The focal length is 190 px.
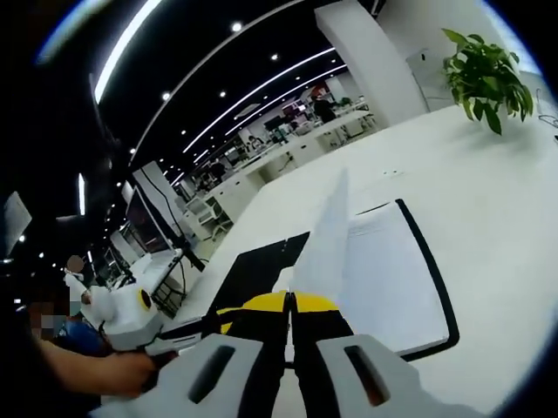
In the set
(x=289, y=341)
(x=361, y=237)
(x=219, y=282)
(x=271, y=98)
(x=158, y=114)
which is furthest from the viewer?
(x=271, y=98)

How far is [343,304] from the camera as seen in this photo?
0.744 ft

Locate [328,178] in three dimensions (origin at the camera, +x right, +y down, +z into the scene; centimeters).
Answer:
(16.2, -13.4, 69.6)

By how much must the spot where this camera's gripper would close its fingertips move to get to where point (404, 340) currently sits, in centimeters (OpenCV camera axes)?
(12.4, 7.7, 0.8)

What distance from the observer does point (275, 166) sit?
375.3cm

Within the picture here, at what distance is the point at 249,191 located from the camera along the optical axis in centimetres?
272.6

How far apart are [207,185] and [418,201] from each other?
5.52m

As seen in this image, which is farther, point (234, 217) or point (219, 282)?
point (234, 217)

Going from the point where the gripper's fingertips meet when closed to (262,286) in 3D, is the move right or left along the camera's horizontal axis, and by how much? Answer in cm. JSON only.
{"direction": "left", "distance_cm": 5.5}

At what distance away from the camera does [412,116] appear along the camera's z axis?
1.96m

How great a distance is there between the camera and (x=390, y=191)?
400mm

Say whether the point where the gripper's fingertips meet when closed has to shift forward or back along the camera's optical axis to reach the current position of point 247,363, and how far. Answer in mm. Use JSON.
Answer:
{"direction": "back", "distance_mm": 81}

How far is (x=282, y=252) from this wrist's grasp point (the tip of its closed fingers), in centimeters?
32.2

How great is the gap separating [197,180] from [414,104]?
5.96 m

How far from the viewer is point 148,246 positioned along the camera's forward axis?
0.61m

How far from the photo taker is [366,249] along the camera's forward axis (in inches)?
11.35

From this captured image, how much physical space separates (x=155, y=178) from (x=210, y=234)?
8.283 ft

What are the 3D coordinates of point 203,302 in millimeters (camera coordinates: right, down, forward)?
(-232, 250, 434)

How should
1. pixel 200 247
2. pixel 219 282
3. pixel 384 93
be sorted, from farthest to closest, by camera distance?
pixel 200 247
pixel 384 93
pixel 219 282

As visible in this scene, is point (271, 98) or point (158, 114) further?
point (271, 98)

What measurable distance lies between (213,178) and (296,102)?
323.1cm

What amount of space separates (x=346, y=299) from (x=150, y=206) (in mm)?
566

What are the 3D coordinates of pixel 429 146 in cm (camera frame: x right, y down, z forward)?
(47.7, -22.3, 44.8)

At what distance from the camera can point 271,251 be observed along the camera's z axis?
47.9 centimetres

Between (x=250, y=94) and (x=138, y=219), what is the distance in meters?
5.10

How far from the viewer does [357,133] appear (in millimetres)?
4396

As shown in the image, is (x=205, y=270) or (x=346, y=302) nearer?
(x=346, y=302)
